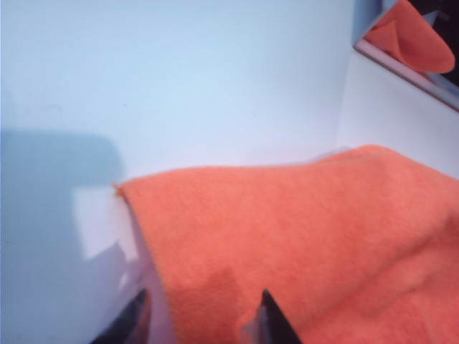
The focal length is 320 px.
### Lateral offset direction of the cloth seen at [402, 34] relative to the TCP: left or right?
right

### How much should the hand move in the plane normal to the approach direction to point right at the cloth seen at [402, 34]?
right 0.127 m; up 0.053 m

